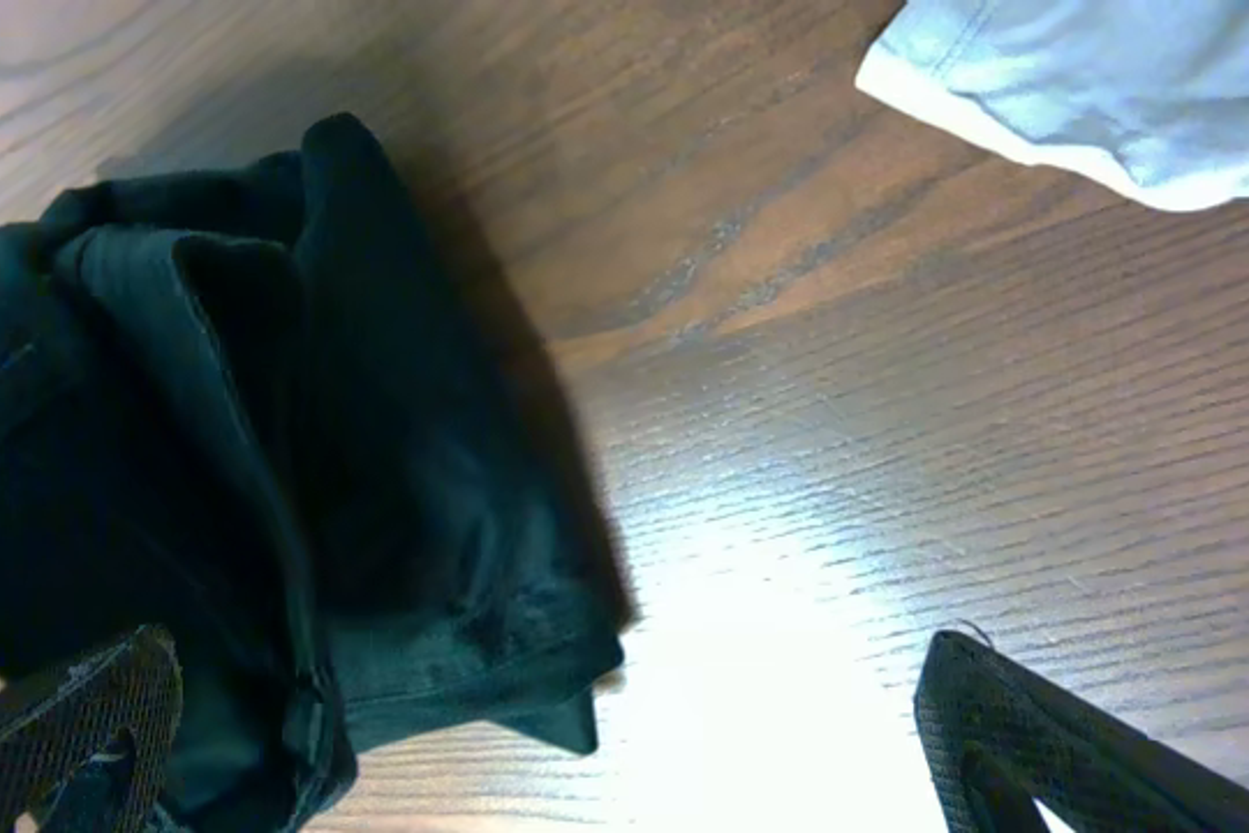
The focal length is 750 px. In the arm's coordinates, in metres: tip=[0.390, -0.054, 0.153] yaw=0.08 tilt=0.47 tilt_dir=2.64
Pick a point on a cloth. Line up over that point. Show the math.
Cloth: at (1127, 91)
Where the gripper would land: (750, 441)
Offset right in the picture: about 0.088 m
Offset up in the picture: about 0.097 m
Picture right, in the arm's axes = (cos(yaw), sin(yaw)) = (cos(0.08), sin(0.08)) = (0.997, 0.080)
Picture up, in the arm's axes = (-sin(yaw), cos(yaw)) = (-0.080, 0.997)
Move = offset right * picture right + offset up * picture up = 0.088 * (0.997, 0.080) + 0.097 * (-0.080, 0.997) = (0.080, 0.104) m
Target = tip + move = (0.390, -0.054) + (0.080, 0.104) = (0.470, 0.050) m
Distance to move = sqrt(0.080^2 + 0.104^2) = 0.131 m
Lined up before the move (within 0.02 m)? 0.131 >= 0.02, so no
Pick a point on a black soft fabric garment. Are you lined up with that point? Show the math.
Black soft fabric garment: at (227, 463)
Where the gripper would land: (750, 441)
Offset right in the picture: about -0.128 m
Offset up in the picture: about 0.001 m
Picture right, in the arm's axes = (cos(yaw), sin(yaw)) = (cos(0.08), sin(0.08)) = (0.997, 0.080)
Picture up, in the arm's axes = (-sin(yaw), cos(yaw)) = (-0.080, 0.997)
Move = offset right * picture right + offset up * picture up = -0.128 * (0.997, 0.080) + 0.001 * (-0.080, 0.997) = (-0.128, -0.009) m
Target = tip + move = (0.390, -0.054) + (-0.128, -0.009) = (0.262, -0.063) m
Distance to move = sqrt((-0.128)^2 + (-0.009)^2) = 0.128 m
Lined up (within 0.02 m)? 0.128 >= 0.02, so no
